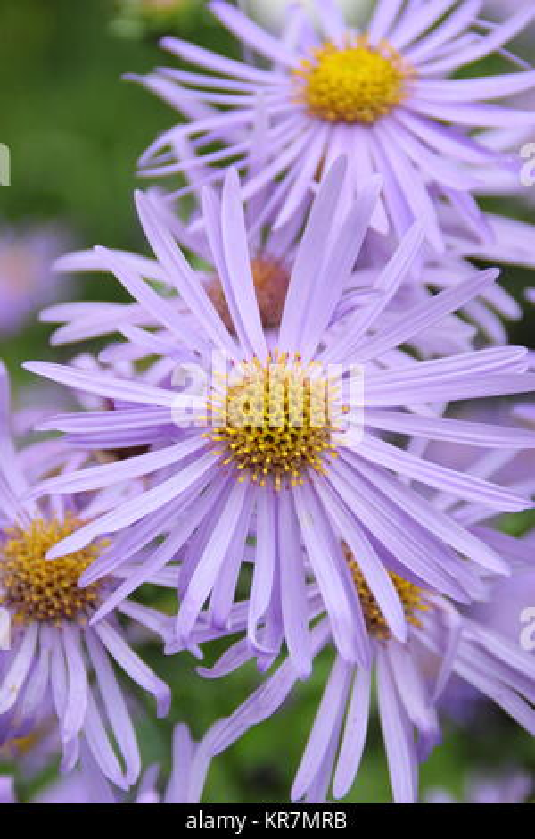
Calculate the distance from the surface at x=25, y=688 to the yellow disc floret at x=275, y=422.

Around 37 millimetres, point to point.

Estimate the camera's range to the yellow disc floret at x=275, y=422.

174 millimetres from the camera.

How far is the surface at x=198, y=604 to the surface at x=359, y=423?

Roughly 25 millimetres.

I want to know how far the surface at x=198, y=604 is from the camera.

Approximately 161 millimetres.

